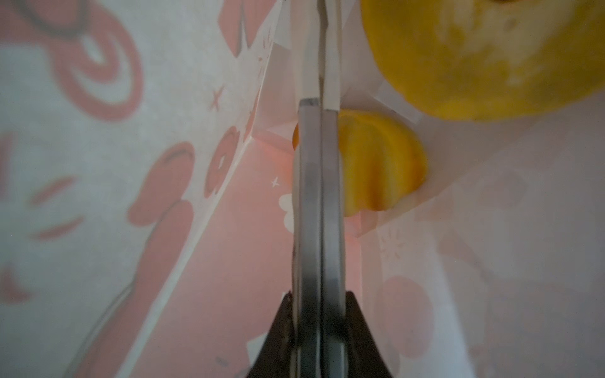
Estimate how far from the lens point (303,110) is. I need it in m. About 0.078 m
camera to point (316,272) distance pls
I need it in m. About 0.072 m
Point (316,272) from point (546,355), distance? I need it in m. About 0.125 m
